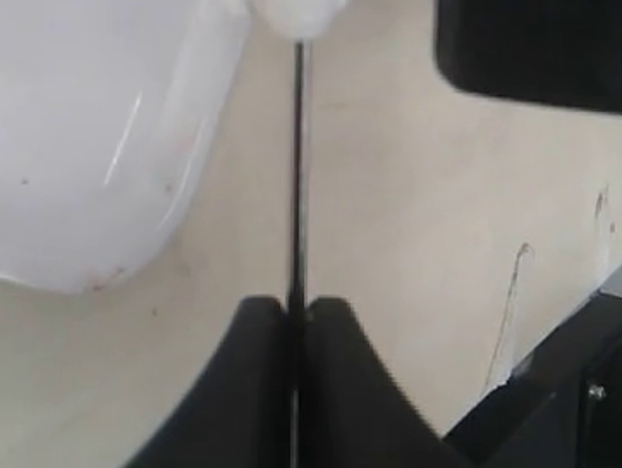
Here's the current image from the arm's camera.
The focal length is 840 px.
Input: Say the depth of the point at (131, 205). A rough figure will do.
Output: 20 cm
Input: Estimate how far from the lens the point at (88, 0) is. A rough figure will do.
Output: 18 cm
Input: the point at (286, 338) or the point at (490, 265) nearer to camera
Output: the point at (286, 338)
Input: camera to the point at (562, 193) distance pls
A rough figure will do.
Output: 43 cm
Input: What's the range from the camera to the point at (493, 209)? A rough figure will do.
Output: 37 cm
Input: So how far away from us is the point at (349, 92) in this picture? A rough figure will do.
Output: 27 cm
Input: Give me the direct distance from the point at (286, 338) to the point at (131, 205). A rough figure will do.
Output: 11 cm
